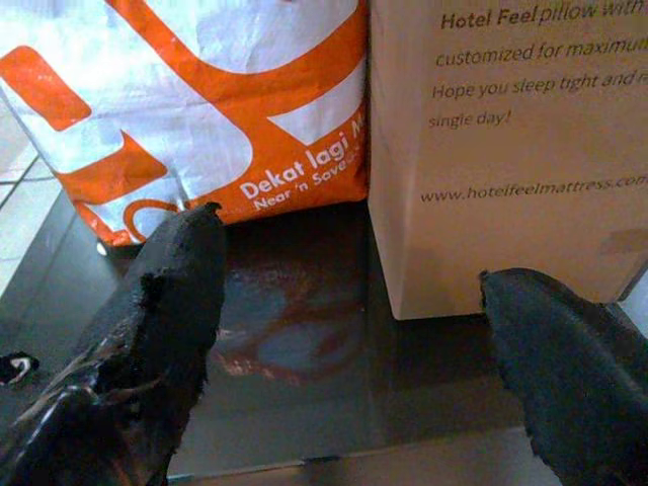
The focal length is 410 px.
Q1. What's the distance from my viewpoint to pixel column 630, row 98, in centimeters? A rough figure will do. Format: JSON
A1. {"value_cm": 18}

Q2. Using depth, how far is pixel column 225, row 471 from pixel column 275, row 75, in centimeters? A rough figure will do. Format: JSON
A2. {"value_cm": 25}

Q3. How far into the scene is pixel column 251, row 174, counting from the camera, in centimeters? A rough figure will do. Format: JSON
A3. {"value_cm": 33}

